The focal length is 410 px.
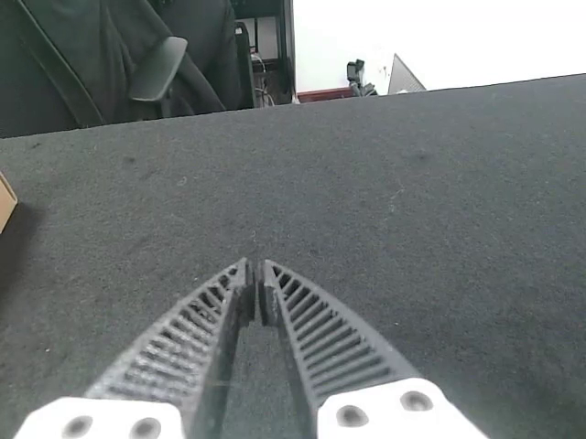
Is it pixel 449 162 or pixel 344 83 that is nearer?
pixel 449 162

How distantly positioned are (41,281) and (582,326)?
32.8 centimetres

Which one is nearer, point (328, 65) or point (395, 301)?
point (395, 301)

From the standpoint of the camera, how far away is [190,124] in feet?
1.340

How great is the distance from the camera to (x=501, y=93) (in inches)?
16.52

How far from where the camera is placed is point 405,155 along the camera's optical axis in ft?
1.162

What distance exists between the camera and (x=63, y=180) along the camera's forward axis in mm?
352

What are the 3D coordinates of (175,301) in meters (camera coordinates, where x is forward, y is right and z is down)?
(0.256, -0.069, 0.054)

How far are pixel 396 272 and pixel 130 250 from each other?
18.1cm

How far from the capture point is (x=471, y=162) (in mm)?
342

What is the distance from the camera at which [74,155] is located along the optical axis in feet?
1.243

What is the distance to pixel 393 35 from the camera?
1.519m

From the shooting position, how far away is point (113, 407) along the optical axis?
0.080 m

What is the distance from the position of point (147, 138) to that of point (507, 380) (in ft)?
1.125

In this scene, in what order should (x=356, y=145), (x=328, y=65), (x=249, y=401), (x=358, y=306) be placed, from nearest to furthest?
(x=249, y=401) < (x=358, y=306) < (x=356, y=145) < (x=328, y=65)

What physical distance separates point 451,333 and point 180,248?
0.591 feet

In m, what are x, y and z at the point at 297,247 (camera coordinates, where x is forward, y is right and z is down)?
(0.283, 0.007, 0.023)

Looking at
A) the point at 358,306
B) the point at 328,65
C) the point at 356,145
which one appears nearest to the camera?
the point at 358,306

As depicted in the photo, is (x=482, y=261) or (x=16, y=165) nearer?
(x=482, y=261)

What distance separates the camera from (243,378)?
21.8cm

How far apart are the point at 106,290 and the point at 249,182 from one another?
0.134 meters

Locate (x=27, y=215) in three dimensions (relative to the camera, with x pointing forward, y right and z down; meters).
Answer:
(0.322, -0.201, 0.001)

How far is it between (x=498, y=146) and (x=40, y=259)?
14.45 inches
